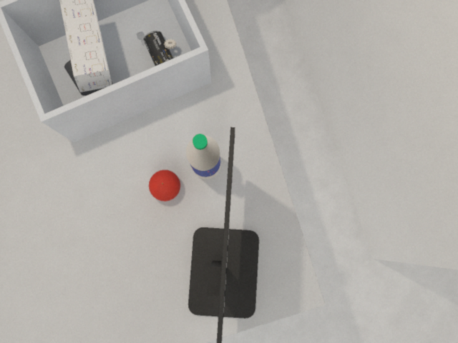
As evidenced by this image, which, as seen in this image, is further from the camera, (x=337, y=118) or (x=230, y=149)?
(x=337, y=118)

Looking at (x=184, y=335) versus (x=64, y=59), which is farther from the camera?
(x=64, y=59)

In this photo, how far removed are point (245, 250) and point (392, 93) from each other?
1.876ft

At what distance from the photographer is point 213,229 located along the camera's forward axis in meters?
1.202

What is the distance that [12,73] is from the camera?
1.270m

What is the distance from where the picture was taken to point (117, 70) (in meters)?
1.269

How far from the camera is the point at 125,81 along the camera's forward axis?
3.410 feet

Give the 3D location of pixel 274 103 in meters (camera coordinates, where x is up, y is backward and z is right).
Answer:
(0.285, -1.959, 0.190)

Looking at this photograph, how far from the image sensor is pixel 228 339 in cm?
182.1

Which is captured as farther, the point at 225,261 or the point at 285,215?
the point at 285,215

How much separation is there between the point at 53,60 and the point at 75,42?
245mm

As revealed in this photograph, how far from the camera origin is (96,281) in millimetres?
1192

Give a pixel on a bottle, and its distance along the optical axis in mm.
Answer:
(204, 156), 1006 mm

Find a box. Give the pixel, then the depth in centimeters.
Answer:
(85, 44), 106.5 centimeters

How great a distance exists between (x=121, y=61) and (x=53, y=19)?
7.68 inches

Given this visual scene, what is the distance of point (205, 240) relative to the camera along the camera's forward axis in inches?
47.15

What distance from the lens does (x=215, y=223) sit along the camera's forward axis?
47.79 inches

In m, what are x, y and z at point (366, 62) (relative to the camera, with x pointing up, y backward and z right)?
(0.317, -1.364, 0.398)

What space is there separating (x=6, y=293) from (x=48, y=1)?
728 mm
